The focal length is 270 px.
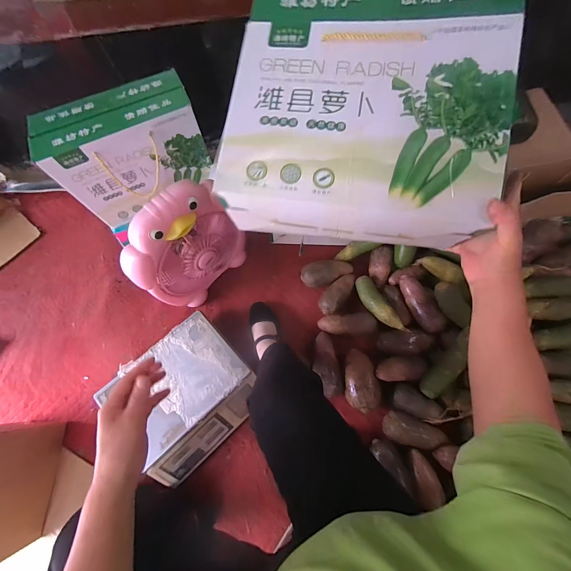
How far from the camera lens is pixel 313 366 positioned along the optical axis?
0.75 meters

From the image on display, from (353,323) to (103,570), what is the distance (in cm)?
69.2

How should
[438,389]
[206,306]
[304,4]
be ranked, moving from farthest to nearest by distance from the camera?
[206,306] > [438,389] > [304,4]

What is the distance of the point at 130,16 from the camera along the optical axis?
2.259ft

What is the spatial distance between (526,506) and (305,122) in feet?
1.42

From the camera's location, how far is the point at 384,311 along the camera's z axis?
0.78 meters

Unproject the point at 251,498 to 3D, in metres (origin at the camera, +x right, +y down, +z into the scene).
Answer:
(-0.087, 0.551, 0.711)

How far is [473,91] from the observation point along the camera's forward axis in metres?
0.33

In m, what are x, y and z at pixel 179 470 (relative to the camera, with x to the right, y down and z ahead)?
(-0.270, 0.473, 0.700)

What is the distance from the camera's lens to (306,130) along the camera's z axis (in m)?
0.36

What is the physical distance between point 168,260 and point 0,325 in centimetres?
67.3

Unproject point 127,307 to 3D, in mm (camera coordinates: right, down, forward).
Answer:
(-517, 72, 898)

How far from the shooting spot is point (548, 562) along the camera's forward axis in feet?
0.56

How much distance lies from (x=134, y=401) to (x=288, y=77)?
471mm

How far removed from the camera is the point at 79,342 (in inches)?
34.63

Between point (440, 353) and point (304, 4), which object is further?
point (440, 353)

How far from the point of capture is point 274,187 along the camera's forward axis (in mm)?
347

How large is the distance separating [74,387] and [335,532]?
86.8 cm

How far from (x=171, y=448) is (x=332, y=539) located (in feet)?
1.65

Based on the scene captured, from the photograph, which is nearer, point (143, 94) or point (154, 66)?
point (143, 94)

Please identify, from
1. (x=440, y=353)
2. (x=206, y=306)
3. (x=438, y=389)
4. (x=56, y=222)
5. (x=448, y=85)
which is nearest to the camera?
(x=448, y=85)

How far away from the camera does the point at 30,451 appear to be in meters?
0.66

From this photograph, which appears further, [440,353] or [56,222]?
[56,222]
